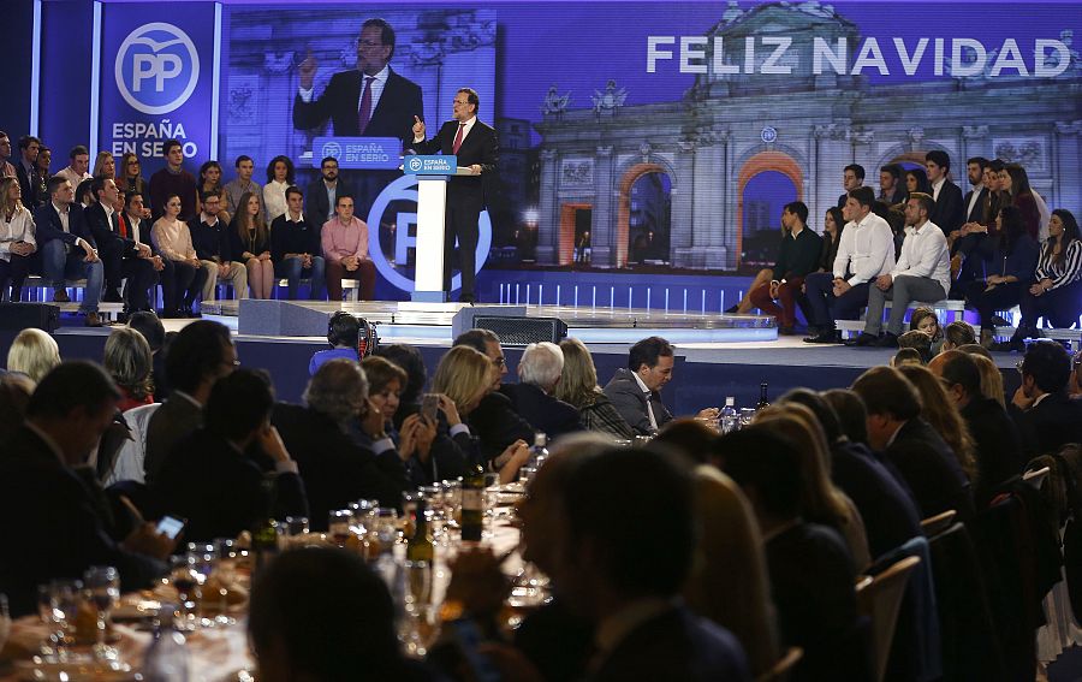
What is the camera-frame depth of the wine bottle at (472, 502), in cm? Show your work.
Opposite edges: (474, 470), (472, 543)
True span across the view ≈ 17.5 cm
Span in the image = sqrt((474 - 472)^2 + (543 - 470)^2) = 73 px
Focal length ≈ 2910 px
Distance from the camera = focal length * true span / span in the image = 2910 * 17.5 / 73 = 697.6 cm
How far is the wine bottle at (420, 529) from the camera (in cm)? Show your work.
Opposite edges: (420, 496), (414, 561)
True span across the view ≈ 14.9 cm
Span in the image = sqrt((420 - 414)^2 + (561 - 496)^2) = 65 px
Distance from the camera = focal length * true span / span in the image = 2910 * 14.9 / 65 = 667.1 cm
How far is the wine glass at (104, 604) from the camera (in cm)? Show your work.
Opposite edges: (101, 567), (101, 660)
True span across the view ≈ 15.1 cm
Span in the image = 660 - 567 = 93 px
Distance from the camera = focal length * true span / span in the image = 2910 * 15.1 / 93 = 472.5 cm
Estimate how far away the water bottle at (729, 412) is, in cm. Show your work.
Opposite edges: (727, 396), (730, 431)
True span across the view ≈ 13.3 cm
Span in the image = sqrt((730 - 727)^2 + (431 - 396)^2) = 35 px
Distance from the camera = focal length * true span / span in the image = 2910 * 13.3 / 35 = 1105.8 cm
